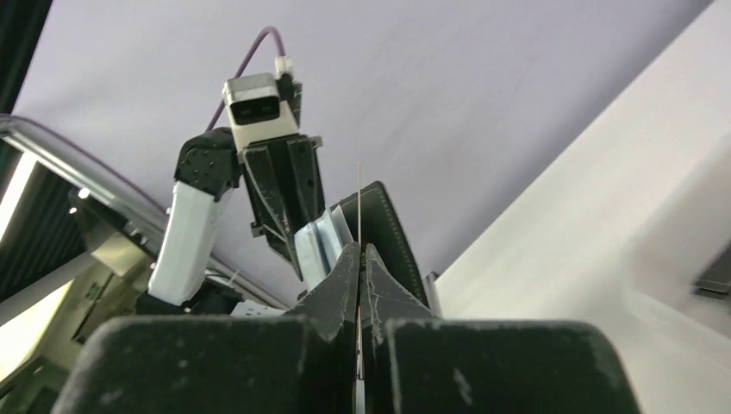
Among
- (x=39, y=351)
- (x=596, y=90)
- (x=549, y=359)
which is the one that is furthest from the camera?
(x=39, y=351)

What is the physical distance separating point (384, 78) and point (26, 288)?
4.679m

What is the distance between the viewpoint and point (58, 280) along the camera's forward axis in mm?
3850

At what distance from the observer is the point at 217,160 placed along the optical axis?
416 millimetres

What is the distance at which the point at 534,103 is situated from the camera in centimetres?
70.4

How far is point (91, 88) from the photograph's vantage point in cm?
74.0

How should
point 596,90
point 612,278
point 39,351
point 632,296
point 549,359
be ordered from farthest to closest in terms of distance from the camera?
point 39,351 > point 596,90 > point 612,278 > point 632,296 > point 549,359

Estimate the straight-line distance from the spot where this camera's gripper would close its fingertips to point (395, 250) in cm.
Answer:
8.1

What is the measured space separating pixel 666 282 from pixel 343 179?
1.825 ft

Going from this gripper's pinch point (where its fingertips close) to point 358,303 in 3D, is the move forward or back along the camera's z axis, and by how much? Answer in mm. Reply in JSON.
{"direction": "back", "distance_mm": 59}

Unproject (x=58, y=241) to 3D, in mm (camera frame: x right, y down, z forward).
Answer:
(-3126, 335, 3777)

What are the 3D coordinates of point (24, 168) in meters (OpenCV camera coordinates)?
(-2.462, -0.288, 2.682)

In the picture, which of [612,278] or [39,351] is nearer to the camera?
[612,278]

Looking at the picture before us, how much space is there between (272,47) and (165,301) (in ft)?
1.555

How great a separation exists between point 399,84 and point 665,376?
0.575m

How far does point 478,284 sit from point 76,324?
5.270 m

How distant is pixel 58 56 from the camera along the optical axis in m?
0.720

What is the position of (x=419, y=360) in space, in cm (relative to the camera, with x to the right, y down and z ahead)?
(0.5, 1.3, 3.2)

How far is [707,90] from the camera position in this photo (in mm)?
488

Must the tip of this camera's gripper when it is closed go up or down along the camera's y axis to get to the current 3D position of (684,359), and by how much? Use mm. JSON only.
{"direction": "down", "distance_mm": 116}

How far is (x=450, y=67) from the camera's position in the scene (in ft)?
2.262

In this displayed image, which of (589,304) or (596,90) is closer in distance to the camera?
(589,304)

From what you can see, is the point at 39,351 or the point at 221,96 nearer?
the point at 221,96

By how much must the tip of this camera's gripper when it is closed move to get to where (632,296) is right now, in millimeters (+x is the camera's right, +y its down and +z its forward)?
(264, 69, 211)

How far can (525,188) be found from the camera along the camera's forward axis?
76.4cm

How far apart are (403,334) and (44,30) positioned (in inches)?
38.28

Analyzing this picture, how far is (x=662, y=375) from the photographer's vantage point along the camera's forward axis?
330mm
